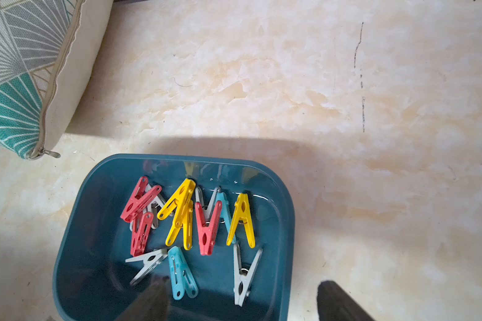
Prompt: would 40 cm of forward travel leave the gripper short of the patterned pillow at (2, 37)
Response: no

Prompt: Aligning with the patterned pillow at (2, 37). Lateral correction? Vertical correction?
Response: 28.4 cm to the left, then 12.2 cm up

